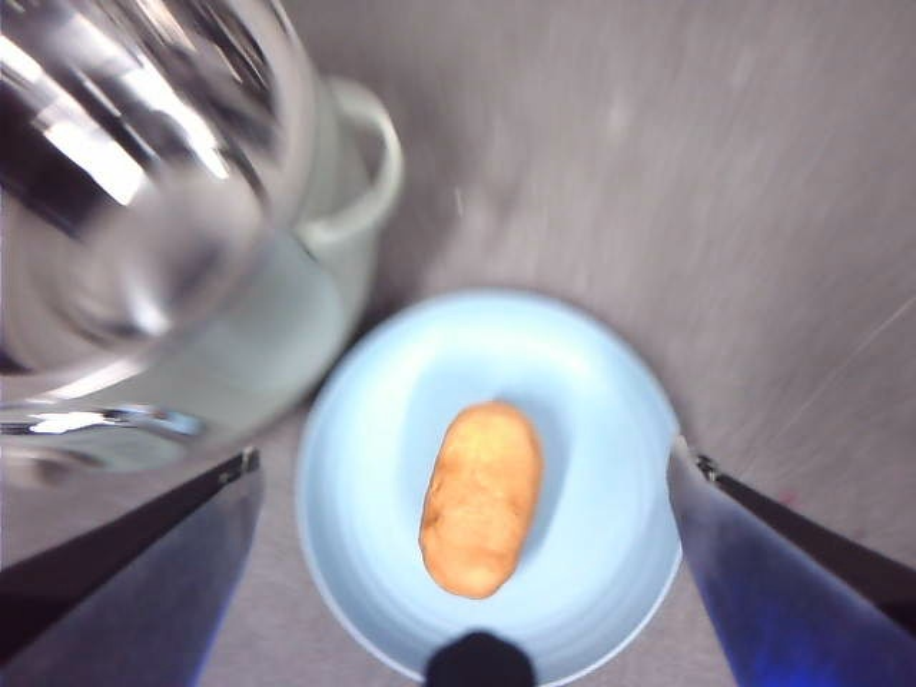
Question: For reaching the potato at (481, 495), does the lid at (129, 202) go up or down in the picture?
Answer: down

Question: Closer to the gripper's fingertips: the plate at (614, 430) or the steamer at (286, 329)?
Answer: steamer

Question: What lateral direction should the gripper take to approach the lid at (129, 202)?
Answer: left

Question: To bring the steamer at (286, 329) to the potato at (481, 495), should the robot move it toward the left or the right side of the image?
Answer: right

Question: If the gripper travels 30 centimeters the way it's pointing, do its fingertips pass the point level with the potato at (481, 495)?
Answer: Yes

